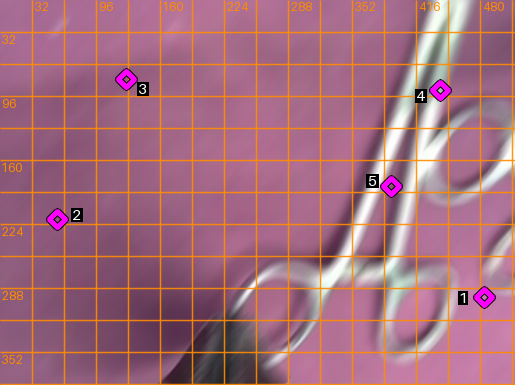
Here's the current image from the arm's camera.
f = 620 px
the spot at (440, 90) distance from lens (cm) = 14.9
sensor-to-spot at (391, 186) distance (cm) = 15.5
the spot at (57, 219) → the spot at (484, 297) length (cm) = 12.5
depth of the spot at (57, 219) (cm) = 13.0
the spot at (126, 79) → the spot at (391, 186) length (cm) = 7.0
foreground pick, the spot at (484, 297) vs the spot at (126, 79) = spot at (126, 79)
